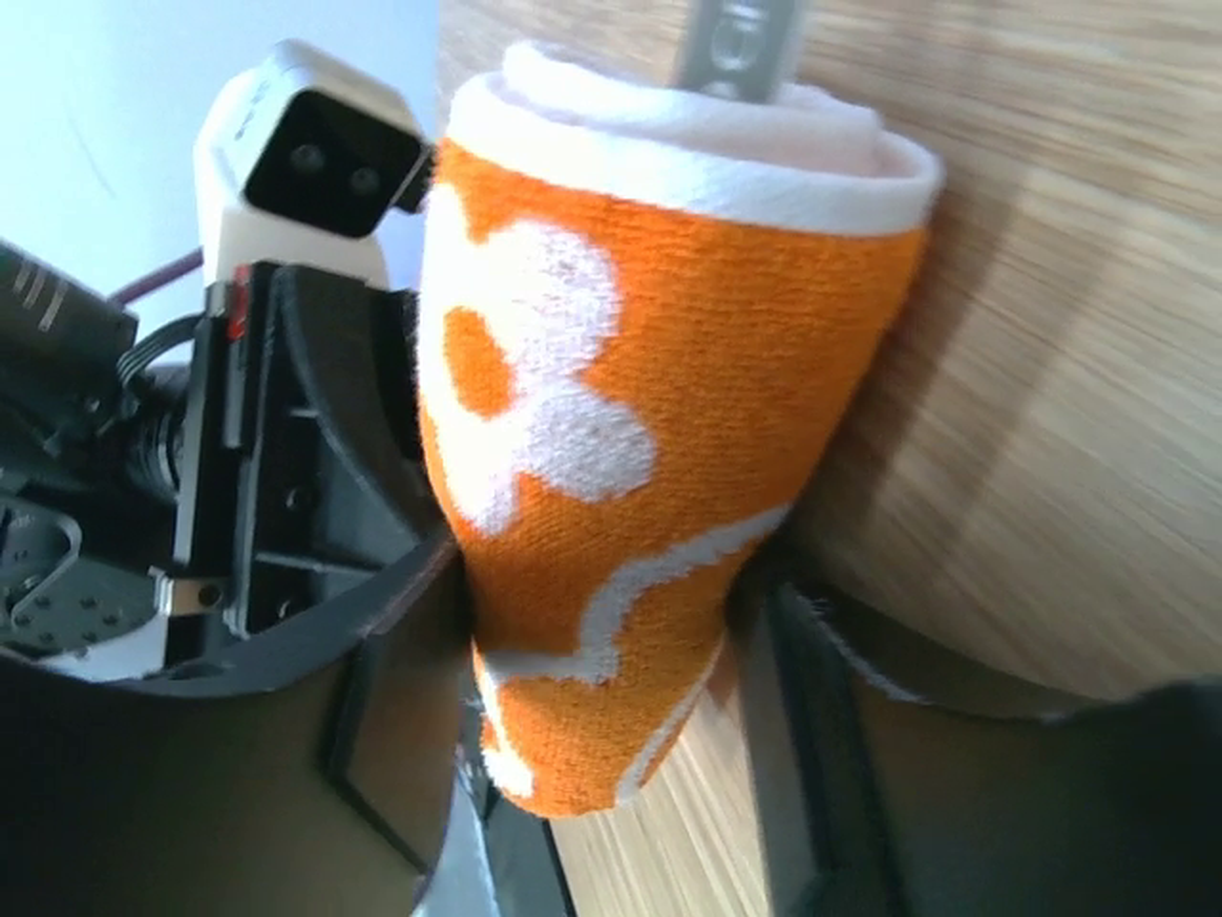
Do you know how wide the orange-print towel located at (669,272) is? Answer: about 5.8 cm
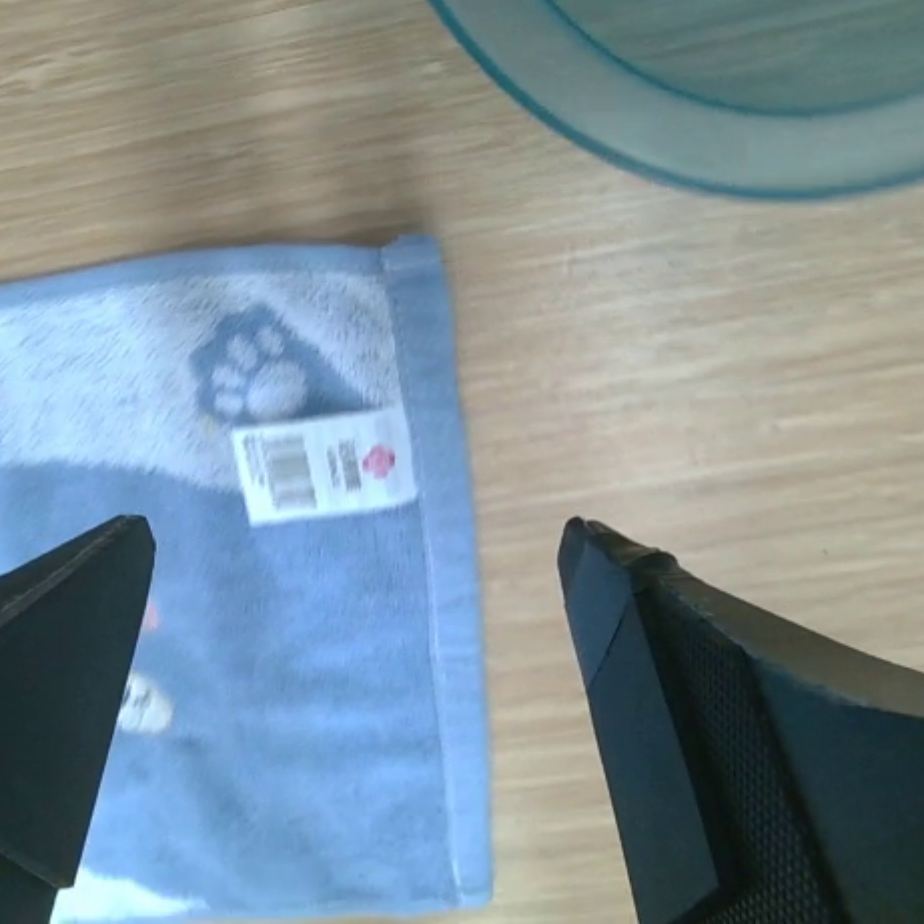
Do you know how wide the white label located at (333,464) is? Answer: about 3.0 cm
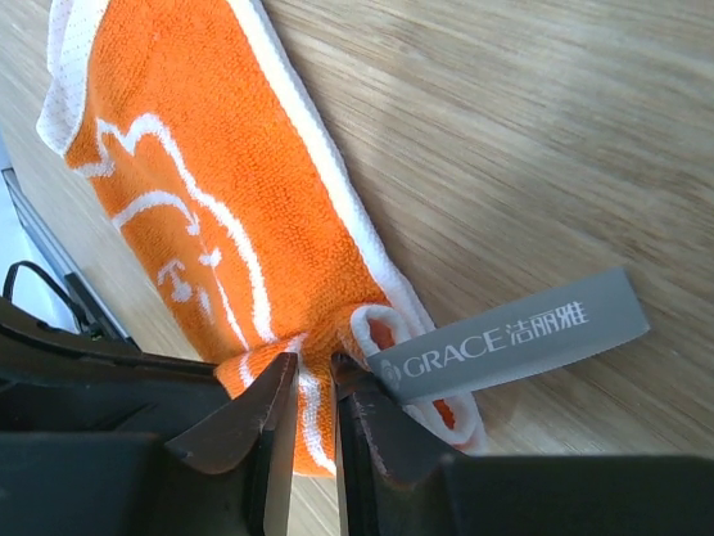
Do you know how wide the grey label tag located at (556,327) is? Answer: about 1.4 cm
